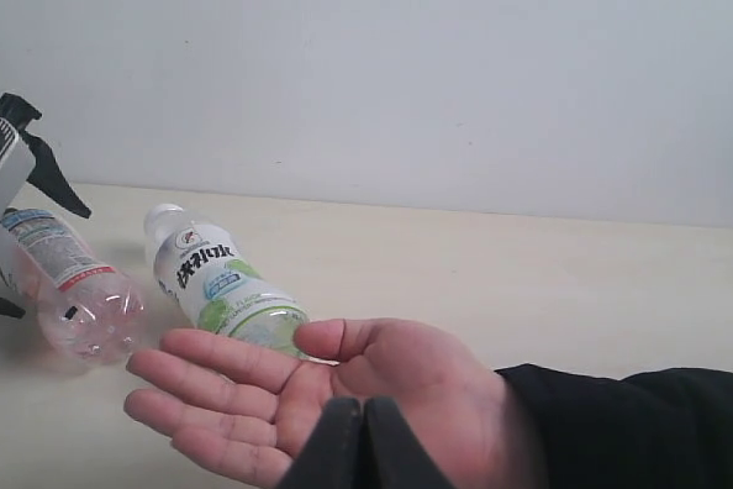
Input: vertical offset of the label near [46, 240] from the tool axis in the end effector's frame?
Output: Down 5.5 cm
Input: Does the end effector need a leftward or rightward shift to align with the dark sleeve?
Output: Right
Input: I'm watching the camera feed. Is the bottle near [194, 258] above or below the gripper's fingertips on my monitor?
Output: Above
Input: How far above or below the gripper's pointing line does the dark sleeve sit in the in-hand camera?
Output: Down 6.4 cm
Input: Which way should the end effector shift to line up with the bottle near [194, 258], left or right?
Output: Left
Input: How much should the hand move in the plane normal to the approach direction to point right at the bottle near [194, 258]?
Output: Left 11.5 cm, down 7.3 cm
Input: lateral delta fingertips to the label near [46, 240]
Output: Left 21.2 cm
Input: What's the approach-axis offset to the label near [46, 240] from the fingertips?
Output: 30.6 cm
